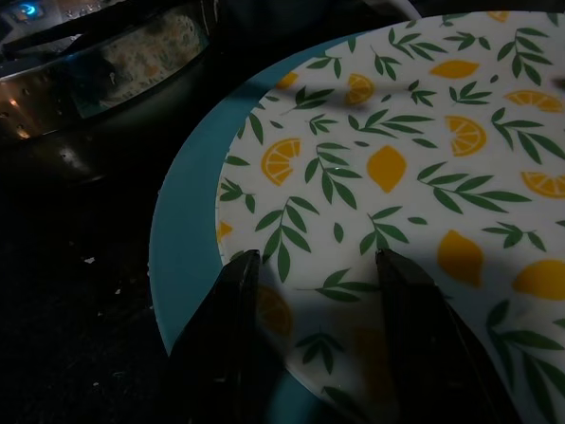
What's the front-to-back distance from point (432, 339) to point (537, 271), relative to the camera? Point (537, 271) is 31 millimetres farther back.
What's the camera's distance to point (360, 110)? 158 millimetres from the camera.
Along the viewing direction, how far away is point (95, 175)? Maybe 179 millimetres.
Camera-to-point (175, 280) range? Estimated at 113 millimetres.
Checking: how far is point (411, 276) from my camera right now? Looks like 88 millimetres.
